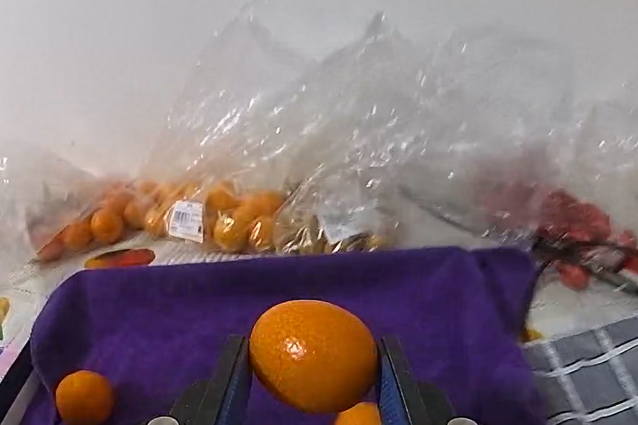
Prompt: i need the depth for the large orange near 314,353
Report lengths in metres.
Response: Its depth is about 0.101 metres.

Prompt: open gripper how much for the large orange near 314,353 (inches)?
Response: Probably around 1.3 inches.

